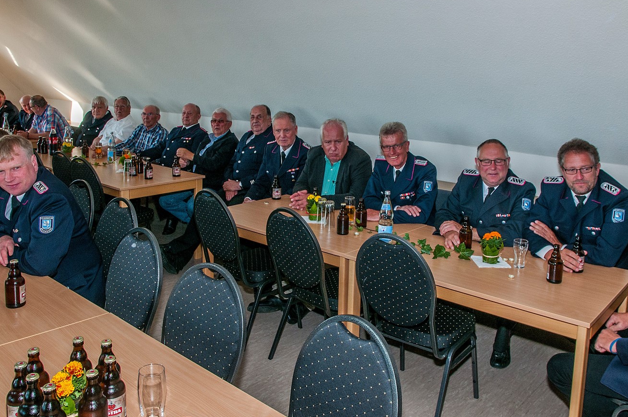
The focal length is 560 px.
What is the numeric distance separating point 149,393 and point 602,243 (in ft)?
8.36

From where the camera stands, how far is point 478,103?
14.1ft

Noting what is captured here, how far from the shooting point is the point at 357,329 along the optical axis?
320 centimetres

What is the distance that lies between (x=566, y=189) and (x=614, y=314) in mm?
972

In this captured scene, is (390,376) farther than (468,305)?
No

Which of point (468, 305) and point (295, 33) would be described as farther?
point (295, 33)

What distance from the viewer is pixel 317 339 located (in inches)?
64.7

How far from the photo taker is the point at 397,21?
12.9 ft

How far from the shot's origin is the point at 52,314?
211 cm

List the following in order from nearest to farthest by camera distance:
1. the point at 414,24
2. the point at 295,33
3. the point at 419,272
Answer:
the point at 419,272 → the point at 414,24 → the point at 295,33

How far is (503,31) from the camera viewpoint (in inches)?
138

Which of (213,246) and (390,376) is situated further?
(213,246)

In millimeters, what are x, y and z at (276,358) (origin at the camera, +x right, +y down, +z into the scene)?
(-222, 884, 3312)

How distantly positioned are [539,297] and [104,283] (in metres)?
2.18

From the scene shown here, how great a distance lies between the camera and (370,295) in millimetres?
2679

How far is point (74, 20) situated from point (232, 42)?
3192mm

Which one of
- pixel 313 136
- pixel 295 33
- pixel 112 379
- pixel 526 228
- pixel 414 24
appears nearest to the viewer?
pixel 112 379

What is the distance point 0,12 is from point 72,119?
2272 mm

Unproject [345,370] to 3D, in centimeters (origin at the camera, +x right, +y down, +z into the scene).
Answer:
(9, 45, 157)

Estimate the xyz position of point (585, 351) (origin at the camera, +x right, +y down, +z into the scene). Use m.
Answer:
(1.06, 0.56, 2.16)

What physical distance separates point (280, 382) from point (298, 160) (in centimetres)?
261

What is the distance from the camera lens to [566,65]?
3471mm

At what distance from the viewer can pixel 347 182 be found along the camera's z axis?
4.53m
